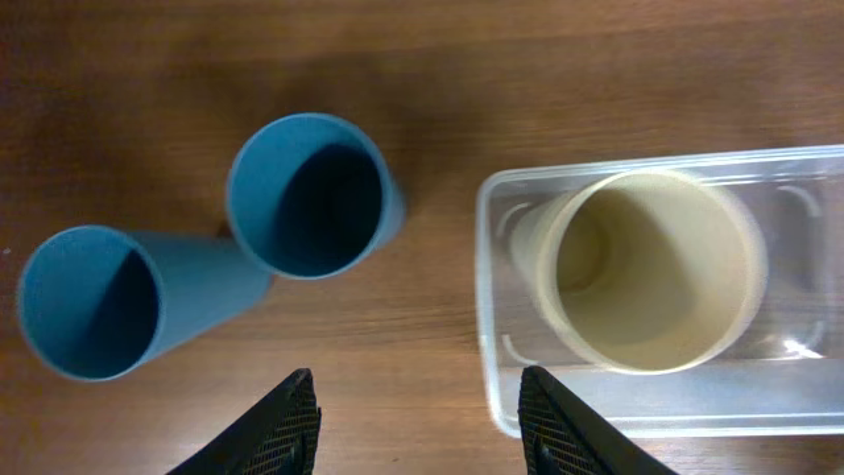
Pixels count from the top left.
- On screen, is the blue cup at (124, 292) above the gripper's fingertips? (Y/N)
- Y.
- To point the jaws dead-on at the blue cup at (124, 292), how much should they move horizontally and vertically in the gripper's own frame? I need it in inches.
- Move 8.8in left and 4.1in down.
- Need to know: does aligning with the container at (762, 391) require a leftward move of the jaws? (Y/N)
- N
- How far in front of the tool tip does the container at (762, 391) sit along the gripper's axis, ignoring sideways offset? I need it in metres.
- The container at (762, 391): 0.170m.
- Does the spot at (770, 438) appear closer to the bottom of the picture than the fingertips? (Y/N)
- Y.
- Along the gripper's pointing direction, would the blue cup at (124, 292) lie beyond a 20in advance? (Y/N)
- N
